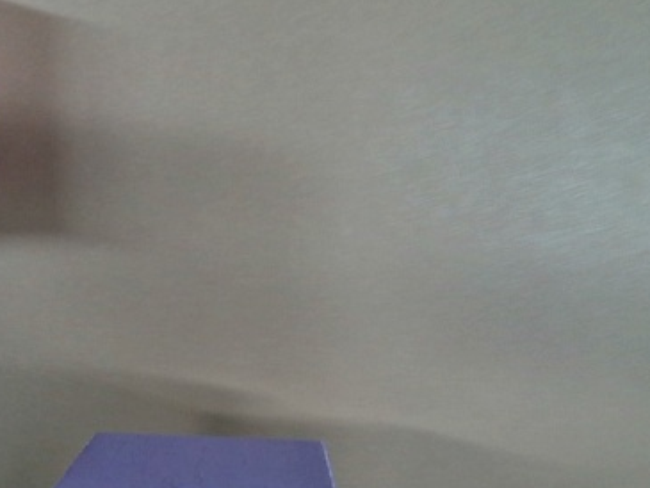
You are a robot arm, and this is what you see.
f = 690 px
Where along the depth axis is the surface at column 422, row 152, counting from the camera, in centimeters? 20.8 centimeters
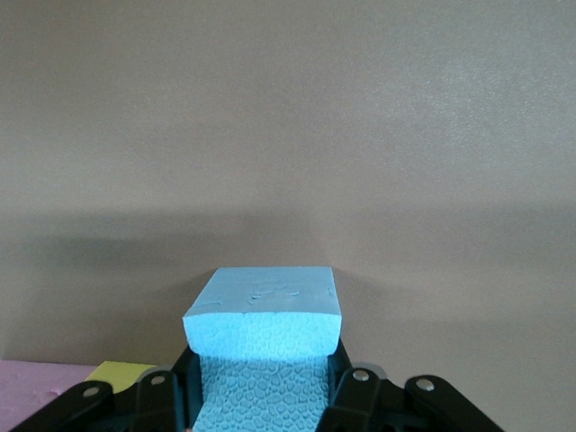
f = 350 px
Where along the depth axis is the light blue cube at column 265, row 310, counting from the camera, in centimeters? 12.5 centimeters
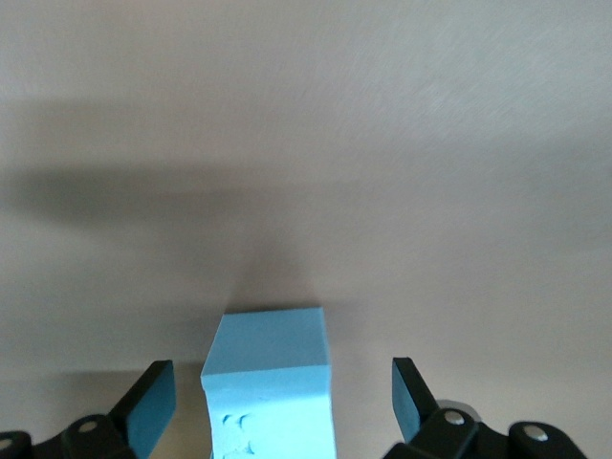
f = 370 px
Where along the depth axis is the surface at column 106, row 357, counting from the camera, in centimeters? 22.4 centimeters
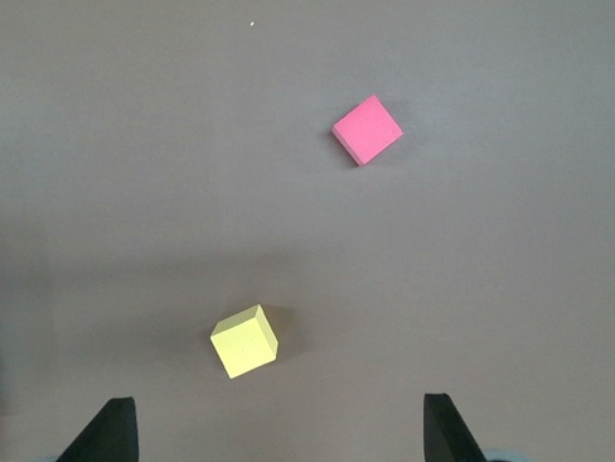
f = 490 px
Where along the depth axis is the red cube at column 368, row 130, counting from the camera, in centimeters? 57.3 centimeters
